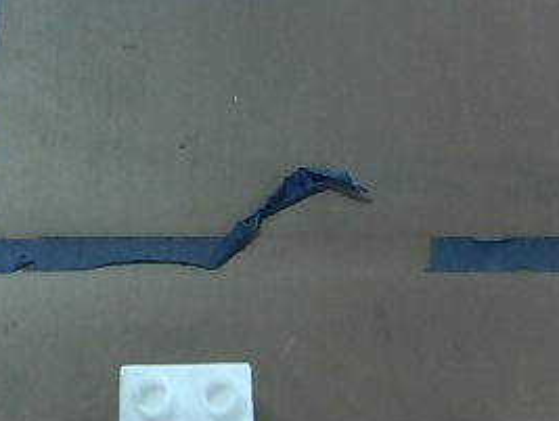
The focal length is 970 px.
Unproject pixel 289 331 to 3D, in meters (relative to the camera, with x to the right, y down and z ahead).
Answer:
(0.002, 0.032, 0.264)

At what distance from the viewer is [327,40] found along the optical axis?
303 mm

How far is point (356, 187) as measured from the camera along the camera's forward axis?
11.01 inches

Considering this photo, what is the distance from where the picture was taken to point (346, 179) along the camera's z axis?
0.28 m

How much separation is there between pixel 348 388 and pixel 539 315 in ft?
0.18

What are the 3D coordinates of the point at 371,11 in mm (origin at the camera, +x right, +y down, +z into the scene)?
(29, -63, 310)

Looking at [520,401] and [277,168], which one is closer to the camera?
[520,401]

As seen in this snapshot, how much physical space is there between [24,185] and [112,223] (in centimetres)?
2.9

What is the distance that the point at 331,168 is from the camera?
0.936 ft

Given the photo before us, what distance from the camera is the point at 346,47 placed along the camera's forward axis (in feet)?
0.99

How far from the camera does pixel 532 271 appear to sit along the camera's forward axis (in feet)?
0.91

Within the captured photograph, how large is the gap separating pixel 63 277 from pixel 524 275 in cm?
12.5

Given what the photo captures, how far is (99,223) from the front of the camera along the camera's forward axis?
10.74 inches

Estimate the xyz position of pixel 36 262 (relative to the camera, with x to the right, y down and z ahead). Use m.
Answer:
(-0.067, 0.015, 0.267)

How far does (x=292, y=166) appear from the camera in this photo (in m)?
0.28

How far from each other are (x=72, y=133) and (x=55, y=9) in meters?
0.05

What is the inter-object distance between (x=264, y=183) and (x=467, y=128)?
0.206ft

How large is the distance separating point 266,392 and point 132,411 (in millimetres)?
40

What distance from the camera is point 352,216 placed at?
279 mm

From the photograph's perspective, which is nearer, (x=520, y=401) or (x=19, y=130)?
(x=520, y=401)
